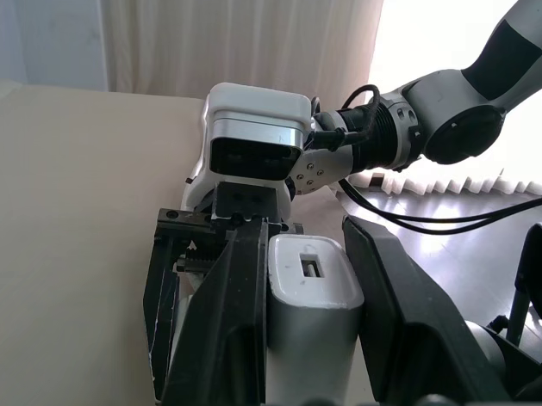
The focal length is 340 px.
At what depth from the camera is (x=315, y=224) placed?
0.311m

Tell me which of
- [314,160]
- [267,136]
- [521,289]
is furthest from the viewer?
[521,289]

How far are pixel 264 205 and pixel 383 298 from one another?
11.8 cm

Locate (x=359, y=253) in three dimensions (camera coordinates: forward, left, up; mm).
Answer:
(84, -22, -13)

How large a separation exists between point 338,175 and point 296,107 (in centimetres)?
15.6

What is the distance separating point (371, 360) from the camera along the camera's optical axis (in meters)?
0.072

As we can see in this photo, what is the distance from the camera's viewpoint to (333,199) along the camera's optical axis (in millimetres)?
354

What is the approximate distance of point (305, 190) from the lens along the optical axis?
0.290m

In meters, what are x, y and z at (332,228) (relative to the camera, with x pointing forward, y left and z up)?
(0.310, -0.056, -0.023)

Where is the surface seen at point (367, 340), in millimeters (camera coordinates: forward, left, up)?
(75, -21, -31)

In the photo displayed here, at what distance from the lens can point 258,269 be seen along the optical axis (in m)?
0.075

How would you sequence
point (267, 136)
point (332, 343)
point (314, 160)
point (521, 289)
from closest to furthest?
point (332, 343) < point (267, 136) < point (314, 160) < point (521, 289)

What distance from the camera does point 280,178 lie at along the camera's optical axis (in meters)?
0.181

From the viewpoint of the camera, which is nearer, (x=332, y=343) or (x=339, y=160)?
(x=332, y=343)

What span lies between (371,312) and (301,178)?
208 millimetres

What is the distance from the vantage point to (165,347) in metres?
0.140

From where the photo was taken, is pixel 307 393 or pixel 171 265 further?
pixel 171 265

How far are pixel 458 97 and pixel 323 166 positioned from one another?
125 millimetres

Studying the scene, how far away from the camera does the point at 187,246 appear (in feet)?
0.617

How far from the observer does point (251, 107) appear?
14.6 cm

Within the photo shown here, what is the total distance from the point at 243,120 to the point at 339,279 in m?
0.088

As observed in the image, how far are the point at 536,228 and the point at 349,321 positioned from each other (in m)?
0.576
